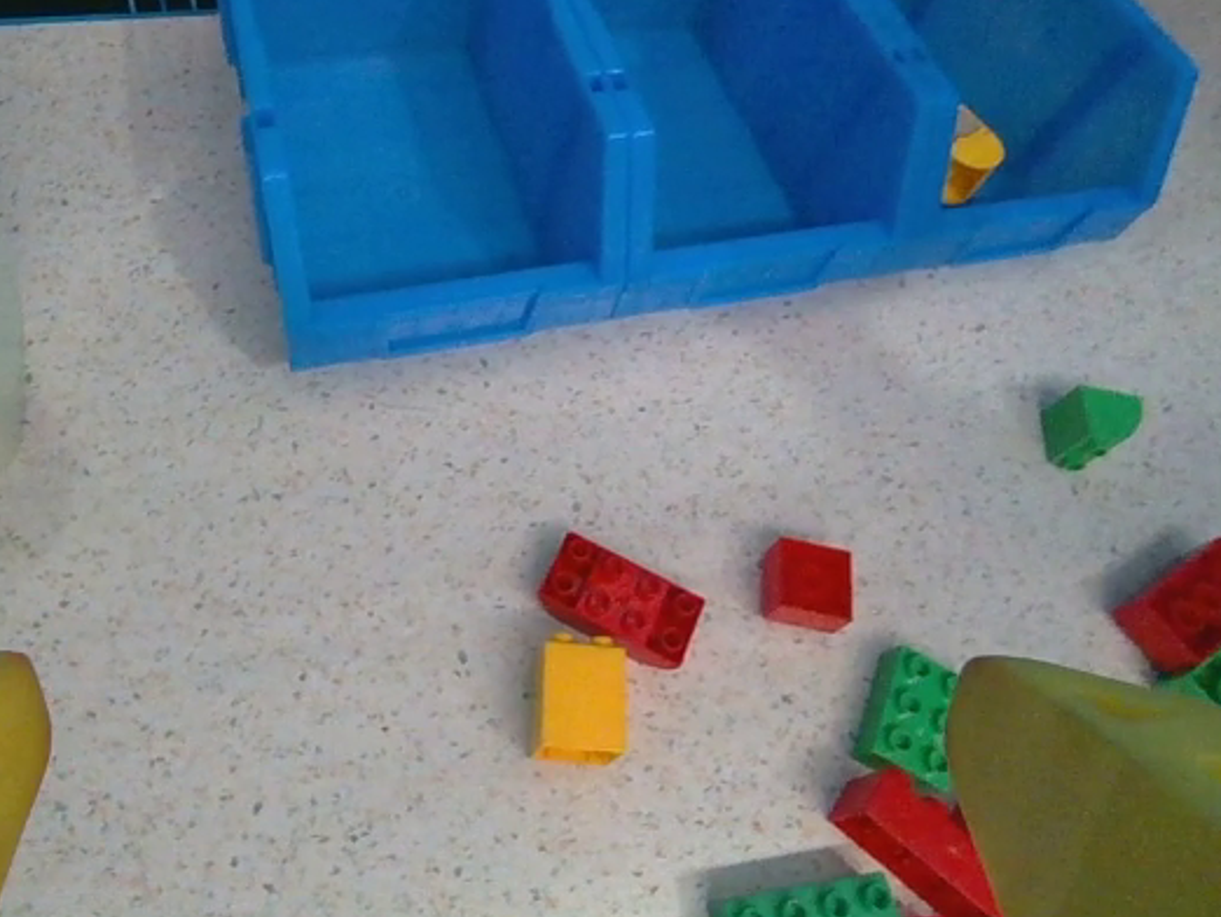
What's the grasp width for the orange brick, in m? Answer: around 0.035 m
